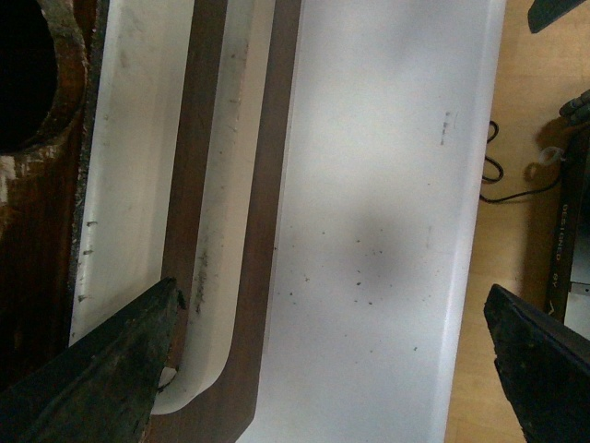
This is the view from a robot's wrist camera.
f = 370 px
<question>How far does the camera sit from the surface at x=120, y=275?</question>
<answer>Roughly 0.095m from the viewpoint.</answer>
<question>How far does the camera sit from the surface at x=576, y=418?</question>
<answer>Roughly 0.071m from the viewpoint.</answer>
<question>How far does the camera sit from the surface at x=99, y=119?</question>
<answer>Roughly 0.087m from the viewpoint.</answer>
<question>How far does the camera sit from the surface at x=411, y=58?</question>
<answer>Roughly 0.232m from the viewpoint.</answer>
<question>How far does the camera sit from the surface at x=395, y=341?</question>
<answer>Roughly 0.236m from the viewpoint.</answer>
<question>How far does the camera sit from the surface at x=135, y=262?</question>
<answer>Roughly 0.100m from the viewpoint.</answer>
